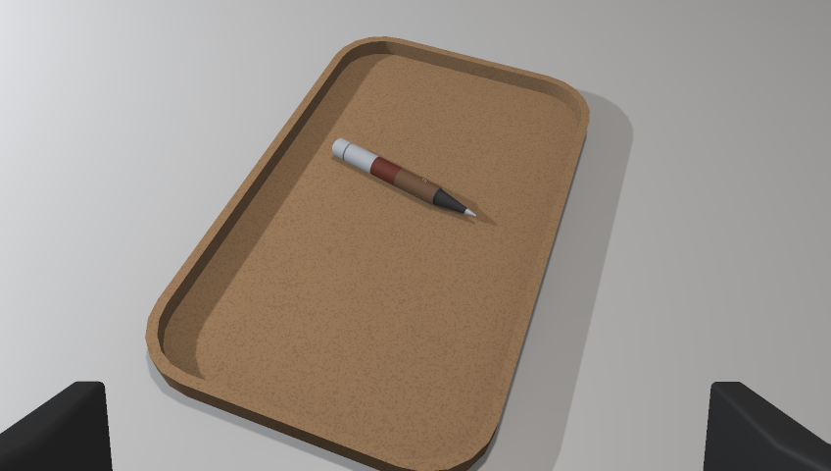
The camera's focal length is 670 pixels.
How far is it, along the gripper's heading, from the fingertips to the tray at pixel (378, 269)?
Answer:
roughly 0.218 m
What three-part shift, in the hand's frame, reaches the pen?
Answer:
left by 0.006 m, up by 0.015 m, forward by 0.253 m
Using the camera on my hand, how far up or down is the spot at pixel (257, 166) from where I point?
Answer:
up by 0.020 m
